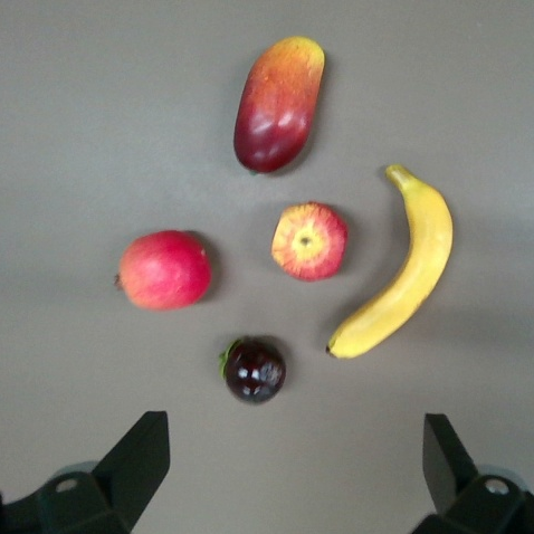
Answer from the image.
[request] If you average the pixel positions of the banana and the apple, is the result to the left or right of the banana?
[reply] Left.
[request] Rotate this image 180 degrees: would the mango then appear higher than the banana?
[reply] No.
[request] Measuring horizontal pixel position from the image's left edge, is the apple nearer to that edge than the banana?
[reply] Yes.
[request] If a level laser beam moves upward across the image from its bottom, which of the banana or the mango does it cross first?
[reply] The banana.
